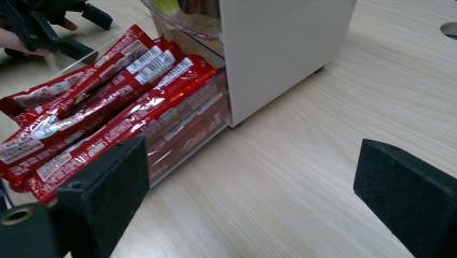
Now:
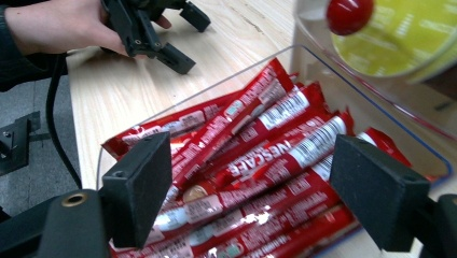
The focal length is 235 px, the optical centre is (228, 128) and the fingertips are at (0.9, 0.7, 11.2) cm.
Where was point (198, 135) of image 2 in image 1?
[75, 83]
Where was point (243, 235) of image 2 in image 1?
[106, 136]
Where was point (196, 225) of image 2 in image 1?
[69, 133]
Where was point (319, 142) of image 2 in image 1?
[154, 67]
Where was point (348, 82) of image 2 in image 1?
[185, 32]
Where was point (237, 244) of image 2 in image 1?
[102, 142]
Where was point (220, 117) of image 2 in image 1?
[91, 69]
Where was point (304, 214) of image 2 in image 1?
[146, 112]
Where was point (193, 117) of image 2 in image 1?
[77, 77]
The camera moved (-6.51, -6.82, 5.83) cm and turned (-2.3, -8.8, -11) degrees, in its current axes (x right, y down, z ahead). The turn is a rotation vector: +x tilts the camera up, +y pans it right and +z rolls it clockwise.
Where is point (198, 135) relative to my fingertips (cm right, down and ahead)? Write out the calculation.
In image 1: (75, 83)
Lens distortion: small
Without the rotation = (75, 83) rotated by (2.3, 8.8, 11) degrees = (132, 54)
Disparity in y = 54 − 135 = -81 px
Pixels from centre = 54 − 128 = -74 px
Depth = (focal length × move down − pixels from centre × move ahead) ÷ disparity = (235 × (-6.82) − (-74) × 5.83) ÷ (-81) = (-1602.7 − (-431.42)) ÷ (-81) = -1171.28 ÷ (-81) = 14.5 cm
Right of the camera = (x − centre x) × depth ÷ focal length = (198 − 228) × 14.5 ÷ 235 = -1.9 cm
Down from the camera = (y − centre y) × depth ÷ focal length = (135 − 128) × 14.5 ÷ 235 = 0.4 cm
Offset = (right, down, depth) − fingertips = (-1.9, 0.4, 14.5) − (0.9, 0.7, 11.2) = (-2.8, -0.3, 3.3) cm
Between the fingers? no
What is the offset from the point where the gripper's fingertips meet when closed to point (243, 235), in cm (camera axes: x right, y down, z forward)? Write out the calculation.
In image 1: (106, 136)
Lens distortion: small
Without the rotation = (106, 136) rotated by (2.3, 8.8, 11) degrees = (150, 108)
Disparity in y = 108 − 235 = -127 px
Pixels from centre = 108 − 128 = -20 px
Depth = (focal length × move down − pixels from centre × move ahead) ÷ disparity = (235 × (-6.82) − (-20) × 5.83) ÷ (-127) = (-1602.7 − (-116.6)) ÷ (-127) = -1486.1 ÷ (-127) = 11.7 cm
Right of the camera = (x − centre x) × depth ÷ focal length = (243 − 228) × 11.7 ÷ 235 = 0.7 cm
Down from the camera = (y − centre y) × depth ÷ focal length = (235 − 128) × 11.7 ÷ 235 = 5.3 cm
Offset = (right, down, depth) − fingertips = (0.7, 5.3, 11.7) − (0.9, 0.7, 11.2) = (-0.2, 4.6, 0.5) cm
Between the fingers? no
